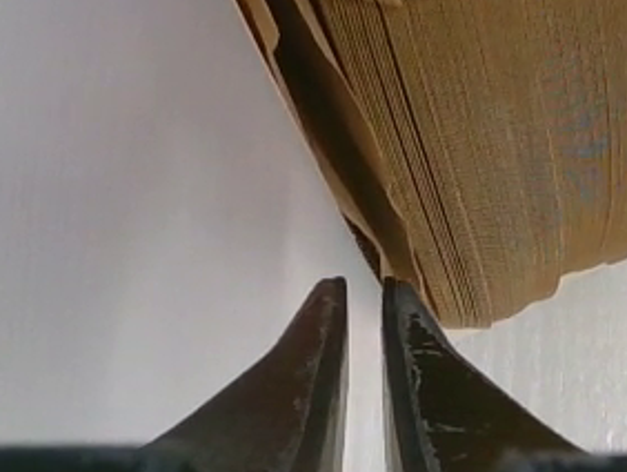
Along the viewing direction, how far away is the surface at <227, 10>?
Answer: I'd estimate 0.216m.
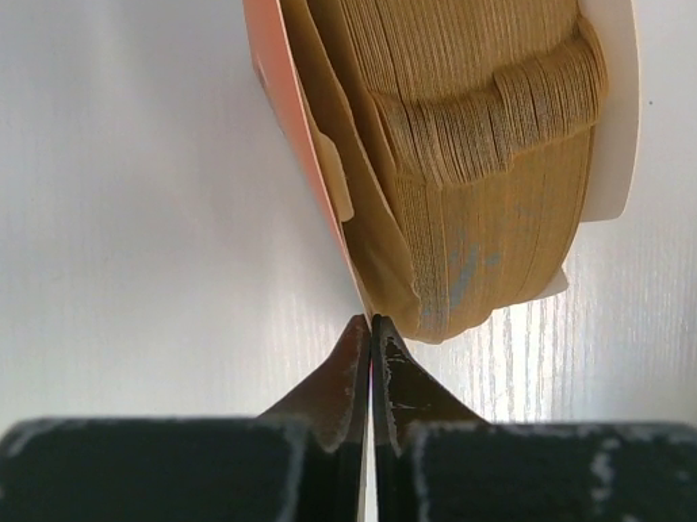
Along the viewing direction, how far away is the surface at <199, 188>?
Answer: I'd estimate 0.208m.
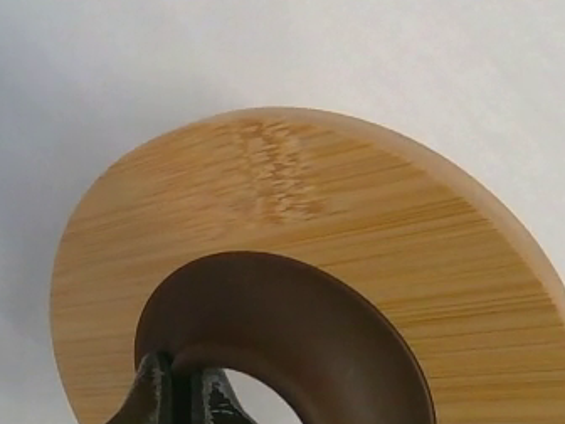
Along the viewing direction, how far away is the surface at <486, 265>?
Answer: I'd estimate 0.116m.
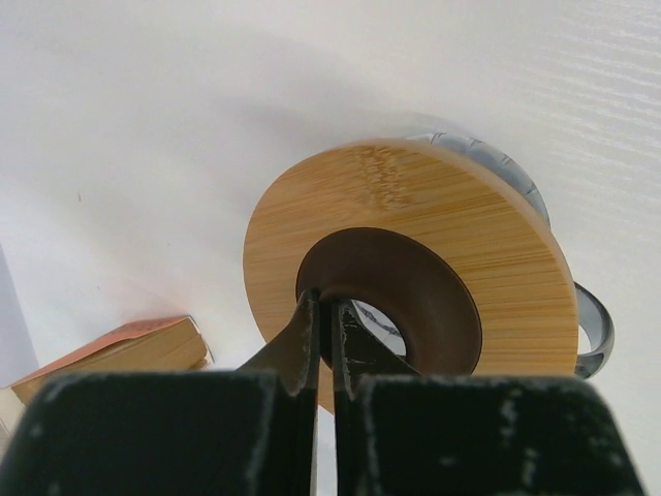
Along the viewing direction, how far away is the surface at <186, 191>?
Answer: I'd estimate 0.319m.
